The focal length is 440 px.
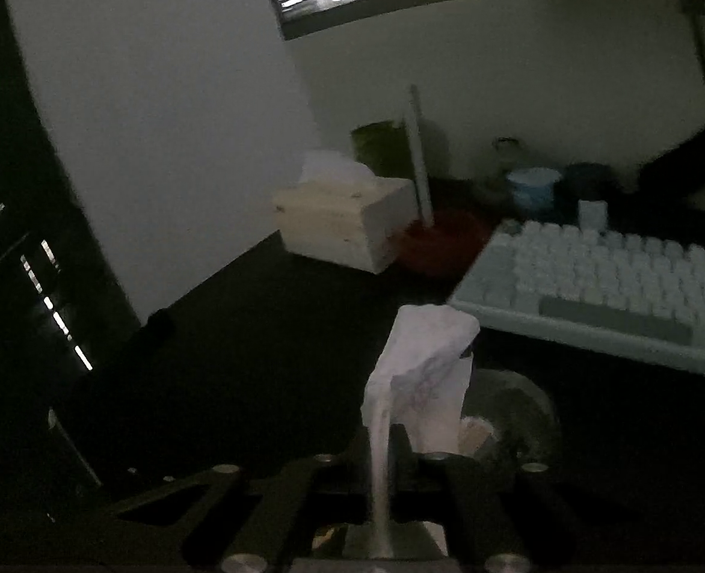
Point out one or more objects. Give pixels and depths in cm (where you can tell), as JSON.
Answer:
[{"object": "wooden tissue box", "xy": [343, 220], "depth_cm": 44.3}, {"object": "jar", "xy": [523, 406]}, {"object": "crumpled tissue", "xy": [421, 352]}, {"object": "pale keyboard", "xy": [649, 299], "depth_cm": 28.6}]

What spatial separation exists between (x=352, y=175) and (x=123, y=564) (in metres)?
0.443

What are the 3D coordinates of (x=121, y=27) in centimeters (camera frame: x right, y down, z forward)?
(-49.4, -56.1, 75.8)

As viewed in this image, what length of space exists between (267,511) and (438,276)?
37.2 centimetres

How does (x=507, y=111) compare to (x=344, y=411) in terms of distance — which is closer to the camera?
(x=344, y=411)

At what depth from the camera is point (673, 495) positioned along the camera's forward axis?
18.2 centimetres

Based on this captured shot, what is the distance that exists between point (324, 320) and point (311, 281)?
7.9cm

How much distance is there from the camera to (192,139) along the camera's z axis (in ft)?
2.821

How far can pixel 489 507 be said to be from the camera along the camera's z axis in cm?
6.5

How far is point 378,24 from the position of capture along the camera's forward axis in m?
0.576

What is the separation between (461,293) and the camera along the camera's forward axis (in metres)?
0.361

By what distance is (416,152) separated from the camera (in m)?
0.403

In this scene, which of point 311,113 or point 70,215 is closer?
point 311,113

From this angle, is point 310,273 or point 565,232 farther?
point 310,273

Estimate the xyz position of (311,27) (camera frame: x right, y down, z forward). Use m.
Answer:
(-0.037, -0.224, 0.345)

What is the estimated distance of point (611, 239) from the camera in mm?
349

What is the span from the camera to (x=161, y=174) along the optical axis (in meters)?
0.935

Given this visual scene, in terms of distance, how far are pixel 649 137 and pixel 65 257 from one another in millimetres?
1241
